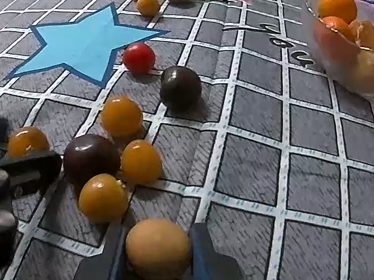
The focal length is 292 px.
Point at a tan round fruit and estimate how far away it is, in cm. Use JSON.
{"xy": [158, 248], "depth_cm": 10.5}
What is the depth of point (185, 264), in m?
0.11
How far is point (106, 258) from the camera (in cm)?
9.7
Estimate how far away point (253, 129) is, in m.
0.16
